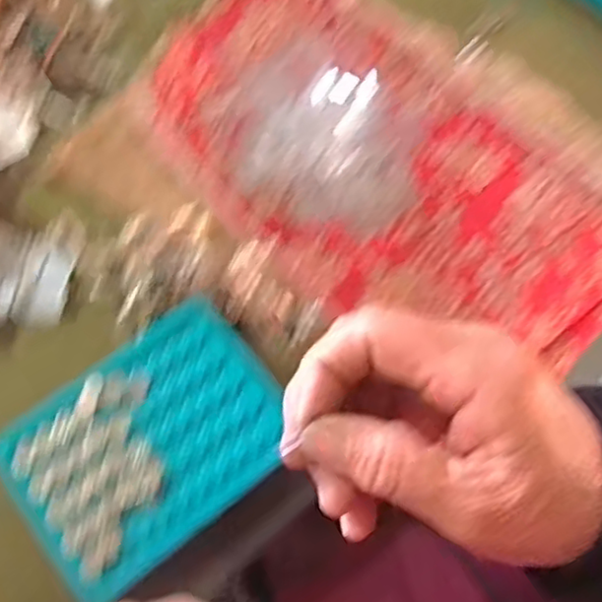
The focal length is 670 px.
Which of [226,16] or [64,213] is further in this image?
[226,16]

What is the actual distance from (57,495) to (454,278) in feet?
0.801

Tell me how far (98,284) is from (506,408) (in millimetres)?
243

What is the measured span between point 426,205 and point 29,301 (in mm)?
241

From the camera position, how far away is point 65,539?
0.305 metres

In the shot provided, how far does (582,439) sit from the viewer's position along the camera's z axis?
230 mm

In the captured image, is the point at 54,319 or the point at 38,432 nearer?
the point at 38,432

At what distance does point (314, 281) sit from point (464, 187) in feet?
0.377

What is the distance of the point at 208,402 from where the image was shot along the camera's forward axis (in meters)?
0.342

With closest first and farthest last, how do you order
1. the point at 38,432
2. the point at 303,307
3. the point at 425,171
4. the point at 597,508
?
the point at 597,508, the point at 38,432, the point at 303,307, the point at 425,171

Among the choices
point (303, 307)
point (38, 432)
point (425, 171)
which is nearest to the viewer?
point (38, 432)

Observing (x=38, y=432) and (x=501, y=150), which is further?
(x=501, y=150)

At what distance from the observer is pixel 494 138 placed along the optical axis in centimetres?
42.4

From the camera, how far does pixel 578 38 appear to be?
48.3 cm

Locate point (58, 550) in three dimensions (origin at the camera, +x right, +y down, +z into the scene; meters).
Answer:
(-0.115, 0.118, 0.304)

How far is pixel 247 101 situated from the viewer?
0.432 m

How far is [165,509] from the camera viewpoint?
31.9cm

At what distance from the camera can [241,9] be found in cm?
45.8

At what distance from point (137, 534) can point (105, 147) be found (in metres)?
0.233

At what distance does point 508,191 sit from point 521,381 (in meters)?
0.226

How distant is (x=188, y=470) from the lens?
0.328 m

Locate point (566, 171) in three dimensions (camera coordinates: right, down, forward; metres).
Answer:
(0.157, -0.077, 0.417)

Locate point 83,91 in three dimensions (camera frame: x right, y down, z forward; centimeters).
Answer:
(-14.0, -13.5, 42.1)
